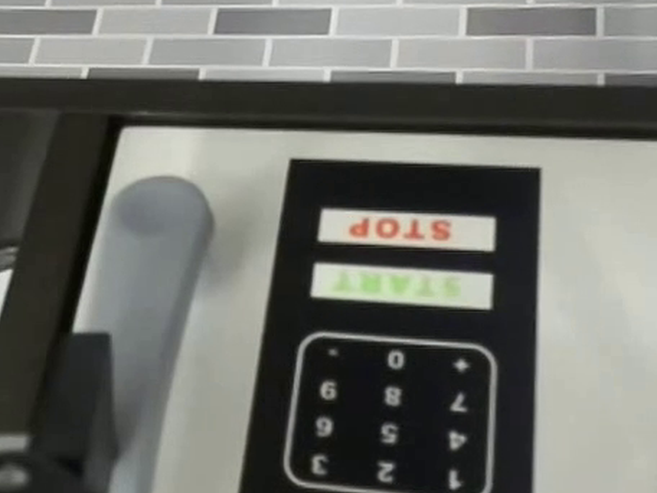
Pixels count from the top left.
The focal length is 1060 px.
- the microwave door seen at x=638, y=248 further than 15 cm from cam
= yep
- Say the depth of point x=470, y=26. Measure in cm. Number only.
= 38.1
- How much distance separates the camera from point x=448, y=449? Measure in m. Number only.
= 0.182
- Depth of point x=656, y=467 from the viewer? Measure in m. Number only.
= 0.179
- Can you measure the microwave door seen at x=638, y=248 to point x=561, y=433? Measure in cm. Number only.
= 3.8
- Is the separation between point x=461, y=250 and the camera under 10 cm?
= nope
